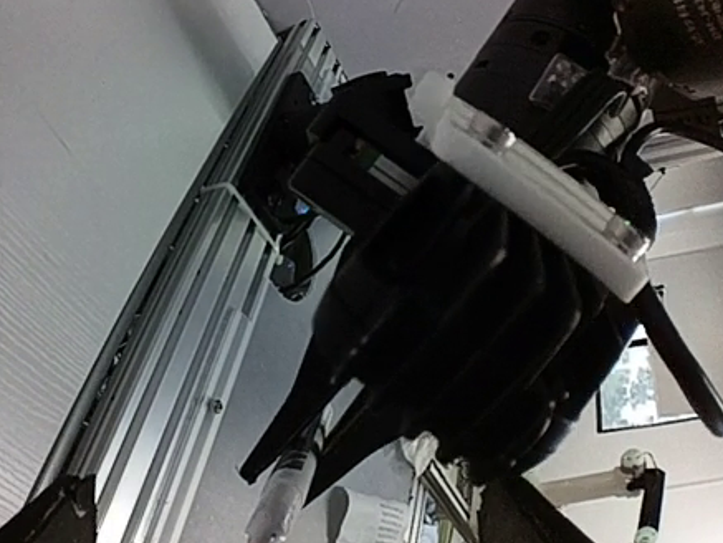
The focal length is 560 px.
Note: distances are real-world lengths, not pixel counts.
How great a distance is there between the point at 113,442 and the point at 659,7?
0.35m

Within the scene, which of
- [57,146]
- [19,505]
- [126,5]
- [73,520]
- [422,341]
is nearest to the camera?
[73,520]

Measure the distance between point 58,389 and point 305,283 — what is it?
11.40 inches

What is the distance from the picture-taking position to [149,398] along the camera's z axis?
35.2 cm

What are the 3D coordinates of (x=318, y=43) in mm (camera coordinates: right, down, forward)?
(-48, -271, 635)

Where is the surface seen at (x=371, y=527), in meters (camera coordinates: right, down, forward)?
(0.018, 0.295, 0.611)

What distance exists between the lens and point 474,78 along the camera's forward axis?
17.6cm

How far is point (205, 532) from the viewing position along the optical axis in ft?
1.25

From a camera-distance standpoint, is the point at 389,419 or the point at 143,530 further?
the point at 143,530

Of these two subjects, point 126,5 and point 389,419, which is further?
point 126,5

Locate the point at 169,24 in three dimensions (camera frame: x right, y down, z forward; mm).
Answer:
(-162, -212, 432)

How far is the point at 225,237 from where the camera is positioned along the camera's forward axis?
452 millimetres

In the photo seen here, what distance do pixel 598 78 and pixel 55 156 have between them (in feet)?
1.01

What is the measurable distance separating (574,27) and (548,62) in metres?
0.02

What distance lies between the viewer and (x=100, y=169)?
1.144 ft

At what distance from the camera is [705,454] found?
3905mm

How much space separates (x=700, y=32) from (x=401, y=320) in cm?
10.3

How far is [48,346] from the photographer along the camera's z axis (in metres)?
0.30

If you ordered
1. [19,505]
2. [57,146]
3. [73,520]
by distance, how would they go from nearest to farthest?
[73,520] → [19,505] → [57,146]

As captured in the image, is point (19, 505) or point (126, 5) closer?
point (19, 505)

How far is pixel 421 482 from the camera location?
0.77m

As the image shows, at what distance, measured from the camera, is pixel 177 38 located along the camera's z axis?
0.44m

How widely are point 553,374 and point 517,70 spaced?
9.2 centimetres
